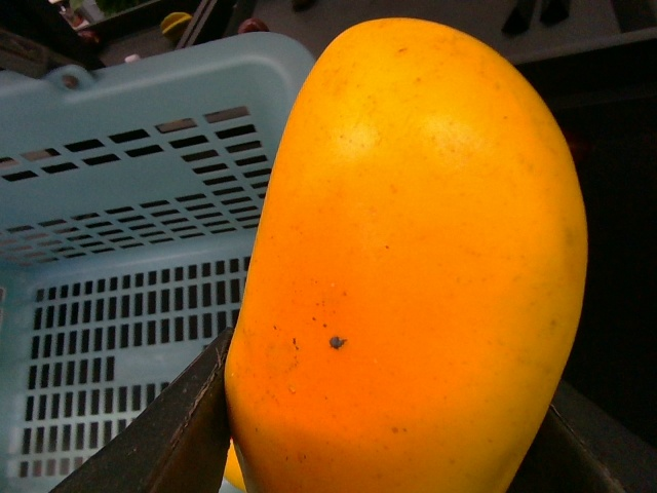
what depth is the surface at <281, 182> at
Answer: Around 7.2 cm.
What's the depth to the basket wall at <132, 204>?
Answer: Around 30.3 cm.
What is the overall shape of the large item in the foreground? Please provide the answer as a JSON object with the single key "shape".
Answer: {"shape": "elongated oval"}
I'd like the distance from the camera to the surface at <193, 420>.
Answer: Around 6.7 cm.
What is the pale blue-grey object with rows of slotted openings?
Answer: A plastic basket
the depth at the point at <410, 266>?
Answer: Around 6.0 cm.
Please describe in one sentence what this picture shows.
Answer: A smooth yellow-orange object resembling a mango is seen close up in front of a pale blue-grey plastic basket, with a dark surface behind it.
